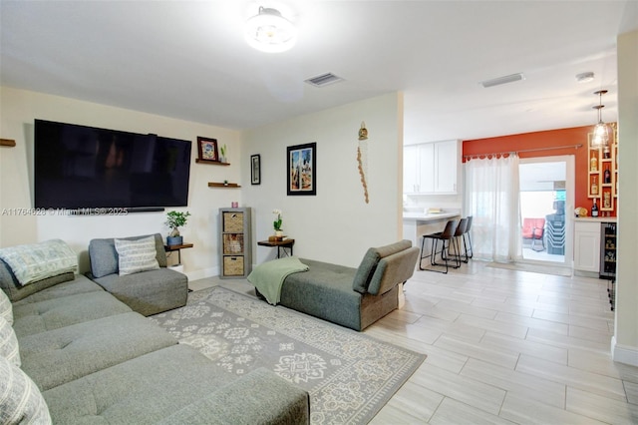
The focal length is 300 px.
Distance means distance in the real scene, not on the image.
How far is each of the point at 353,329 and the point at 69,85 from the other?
12.5 ft

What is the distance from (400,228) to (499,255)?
12.0 ft

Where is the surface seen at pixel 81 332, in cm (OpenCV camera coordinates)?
(-153, 77, 193)

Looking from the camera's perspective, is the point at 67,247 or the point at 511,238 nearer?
the point at 67,247

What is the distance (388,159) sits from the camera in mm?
3475

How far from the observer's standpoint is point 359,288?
111 inches

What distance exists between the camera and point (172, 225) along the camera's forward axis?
4305 millimetres

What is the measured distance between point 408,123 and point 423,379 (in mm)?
3884

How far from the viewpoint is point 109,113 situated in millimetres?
3816

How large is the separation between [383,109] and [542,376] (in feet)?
9.37

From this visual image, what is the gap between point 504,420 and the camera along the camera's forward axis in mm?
1725

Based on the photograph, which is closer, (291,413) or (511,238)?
(291,413)

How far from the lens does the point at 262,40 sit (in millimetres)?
1945

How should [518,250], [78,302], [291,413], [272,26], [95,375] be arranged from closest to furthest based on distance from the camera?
[291,413] → [95,375] → [272,26] → [78,302] → [518,250]

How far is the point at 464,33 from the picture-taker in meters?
2.20

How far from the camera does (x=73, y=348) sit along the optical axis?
1719 mm

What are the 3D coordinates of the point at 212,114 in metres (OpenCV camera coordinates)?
(-1.49, -1.38, 4.23)

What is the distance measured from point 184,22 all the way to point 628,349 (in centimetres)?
399

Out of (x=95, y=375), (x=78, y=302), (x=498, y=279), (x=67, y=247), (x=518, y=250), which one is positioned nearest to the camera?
(x=95, y=375)

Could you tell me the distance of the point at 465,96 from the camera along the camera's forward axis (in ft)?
11.8

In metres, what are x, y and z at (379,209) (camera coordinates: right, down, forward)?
(0.72, -0.04, 3.57)

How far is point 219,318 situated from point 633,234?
3634 millimetres

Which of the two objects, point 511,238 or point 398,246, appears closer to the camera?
point 398,246
